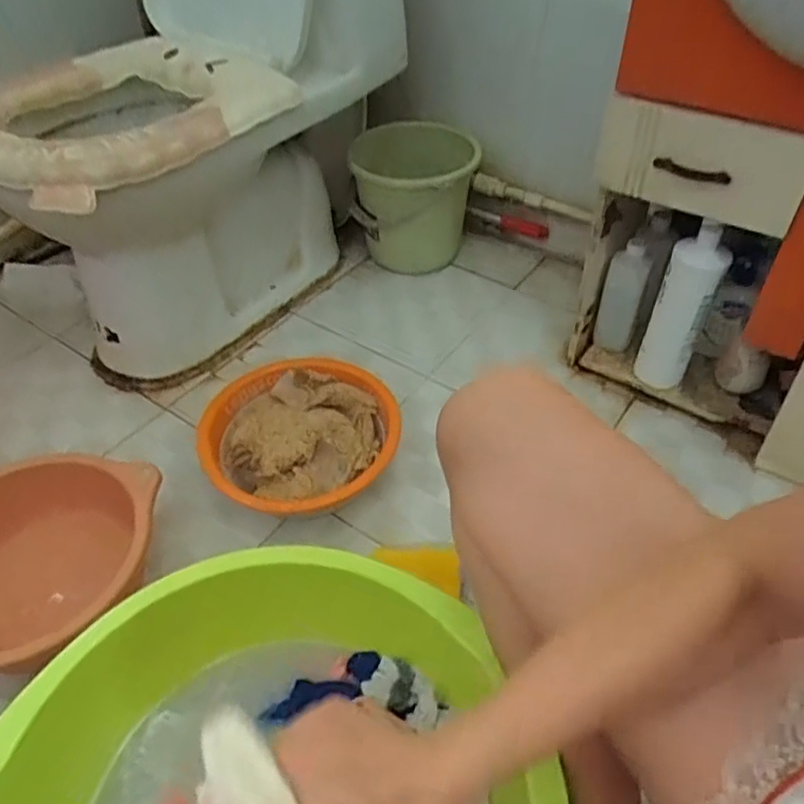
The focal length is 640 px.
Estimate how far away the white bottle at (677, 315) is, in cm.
93.0
